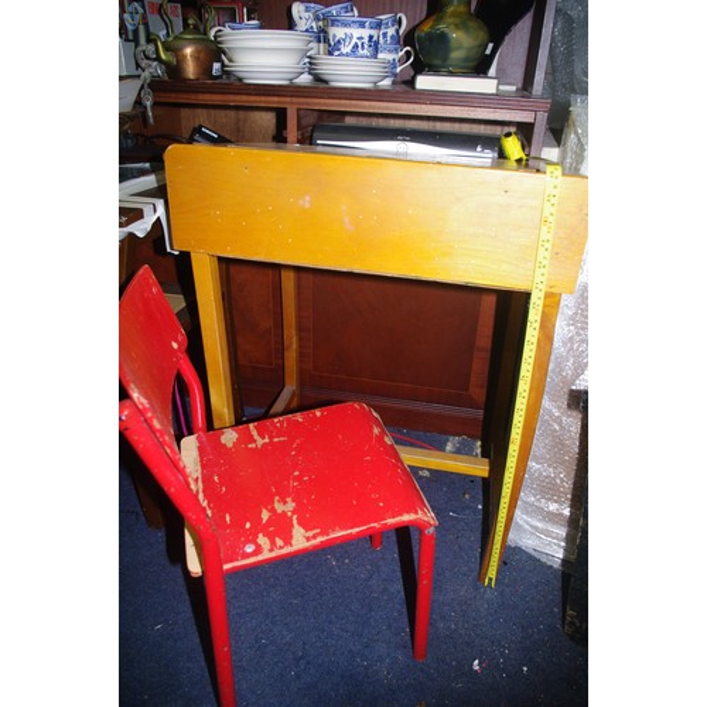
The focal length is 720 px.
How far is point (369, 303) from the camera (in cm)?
198.0
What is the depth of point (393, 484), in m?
1.28
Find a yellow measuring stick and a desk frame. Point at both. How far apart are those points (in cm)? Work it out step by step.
Yellow measuring stick: pixel (526, 357), depth ≈ 132.5 cm
Desk frame: pixel (378, 243), depth ≈ 127.2 cm
Gap in the image plane ≈ 33.8 cm
Depth gap = 132.5 − 127.2 = 5.3 cm
Straight-line distance = √(gap in the image plane² + depth gap²) = √(33.8² + 5.3²) = 34.2 cm
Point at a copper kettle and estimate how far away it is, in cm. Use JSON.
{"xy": [188, 53], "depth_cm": 153.4}
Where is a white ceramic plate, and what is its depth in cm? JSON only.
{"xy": [266, 34], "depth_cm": 143.1}
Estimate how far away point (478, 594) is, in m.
1.59
